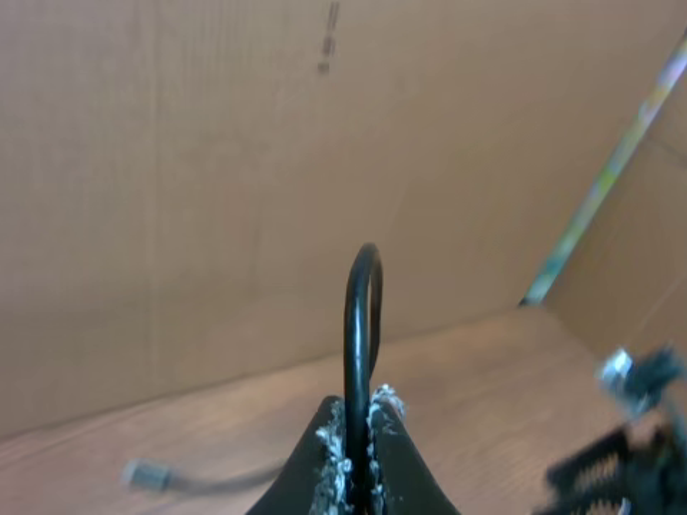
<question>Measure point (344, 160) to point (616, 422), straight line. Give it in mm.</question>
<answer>739</answer>
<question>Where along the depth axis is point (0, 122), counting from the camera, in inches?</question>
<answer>17.1</answer>
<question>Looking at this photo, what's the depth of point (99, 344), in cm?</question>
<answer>63.0</answer>
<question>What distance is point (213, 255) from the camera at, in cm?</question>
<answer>62.7</answer>
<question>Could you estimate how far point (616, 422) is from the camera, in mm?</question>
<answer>875</answer>
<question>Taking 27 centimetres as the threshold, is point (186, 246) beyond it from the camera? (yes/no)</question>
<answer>Yes.</answer>
